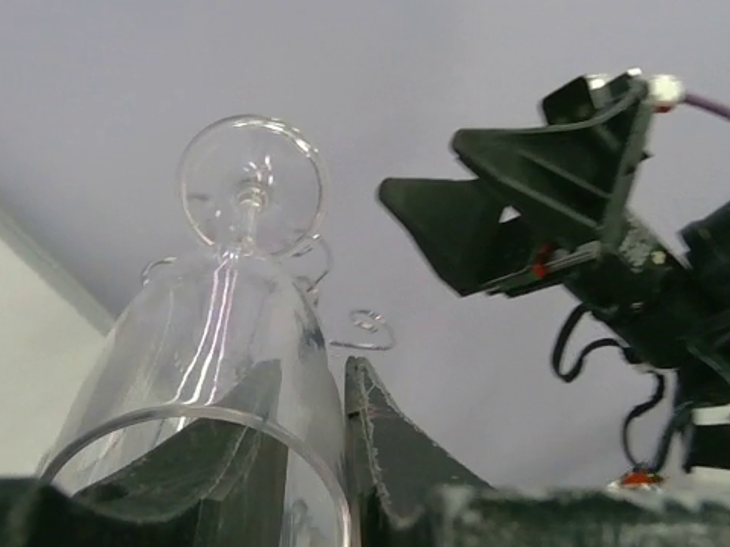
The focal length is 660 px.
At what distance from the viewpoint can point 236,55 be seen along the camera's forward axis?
2.462 ft

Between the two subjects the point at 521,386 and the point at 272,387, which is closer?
the point at 272,387

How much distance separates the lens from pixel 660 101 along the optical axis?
1.229 ft

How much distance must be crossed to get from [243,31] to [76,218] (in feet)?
1.15

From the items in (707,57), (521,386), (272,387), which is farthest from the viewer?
(521,386)

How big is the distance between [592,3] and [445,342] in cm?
40.4

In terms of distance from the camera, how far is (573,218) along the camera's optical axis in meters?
0.31

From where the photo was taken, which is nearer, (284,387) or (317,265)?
(284,387)

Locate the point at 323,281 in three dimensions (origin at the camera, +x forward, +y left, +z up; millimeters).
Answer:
(828, 52, -10)

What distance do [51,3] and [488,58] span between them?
0.52m

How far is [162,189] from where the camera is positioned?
83.3cm

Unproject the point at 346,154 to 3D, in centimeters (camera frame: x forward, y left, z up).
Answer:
(76.5, 2.2, 13.6)

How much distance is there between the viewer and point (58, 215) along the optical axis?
0.88 meters

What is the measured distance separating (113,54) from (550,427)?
27.62 inches

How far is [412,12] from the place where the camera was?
2.287ft

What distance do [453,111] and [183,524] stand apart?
0.71 m

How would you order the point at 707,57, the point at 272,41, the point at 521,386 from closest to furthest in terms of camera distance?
1. the point at 707,57
2. the point at 272,41
3. the point at 521,386

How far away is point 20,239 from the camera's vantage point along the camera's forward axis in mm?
855

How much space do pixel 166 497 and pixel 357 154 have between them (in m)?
0.71

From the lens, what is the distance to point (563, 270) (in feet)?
1.11

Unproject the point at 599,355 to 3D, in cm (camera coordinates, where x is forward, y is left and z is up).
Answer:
(77.5, -27.2, -9.6)

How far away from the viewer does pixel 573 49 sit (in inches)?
26.92

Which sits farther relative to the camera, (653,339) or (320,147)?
(320,147)
